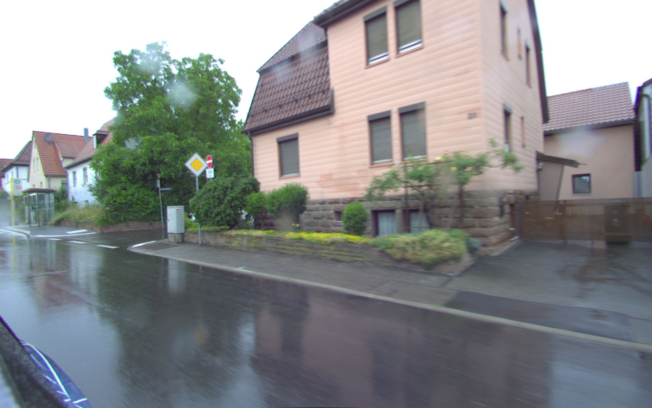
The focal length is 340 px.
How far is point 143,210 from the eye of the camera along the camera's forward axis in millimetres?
19742

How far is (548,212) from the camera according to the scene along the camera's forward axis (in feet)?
30.4

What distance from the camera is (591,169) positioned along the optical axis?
15665mm

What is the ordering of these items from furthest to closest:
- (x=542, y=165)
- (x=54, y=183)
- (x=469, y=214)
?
(x=54, y=183) → (x=542, y=165) → (x=469, y=214)

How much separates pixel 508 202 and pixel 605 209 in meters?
2.37

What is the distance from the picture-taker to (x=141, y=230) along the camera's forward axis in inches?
777

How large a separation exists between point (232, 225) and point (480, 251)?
8208 mm

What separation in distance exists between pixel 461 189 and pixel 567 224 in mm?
4406

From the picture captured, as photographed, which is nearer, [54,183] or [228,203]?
[228,203]

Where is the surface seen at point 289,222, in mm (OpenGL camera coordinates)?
(-1124, -695, -12249)

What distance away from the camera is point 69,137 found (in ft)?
131

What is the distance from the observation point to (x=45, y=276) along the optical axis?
7.57 m

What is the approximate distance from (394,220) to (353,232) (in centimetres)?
140

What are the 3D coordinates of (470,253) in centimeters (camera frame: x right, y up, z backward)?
(273, -89, -617)

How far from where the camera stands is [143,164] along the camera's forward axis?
19647 mm

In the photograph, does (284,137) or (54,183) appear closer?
(284,137)

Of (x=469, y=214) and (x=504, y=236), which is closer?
(x=469, y=214)

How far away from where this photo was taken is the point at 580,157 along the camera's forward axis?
1590 centimetres

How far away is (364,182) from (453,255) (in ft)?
13.8

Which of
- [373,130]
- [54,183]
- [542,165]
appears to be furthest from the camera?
[54,183]

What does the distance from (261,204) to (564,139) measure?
49.1 feet

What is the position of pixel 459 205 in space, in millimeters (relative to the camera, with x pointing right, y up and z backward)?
(2927, -63, -7161)

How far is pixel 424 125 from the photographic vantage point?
8722mm
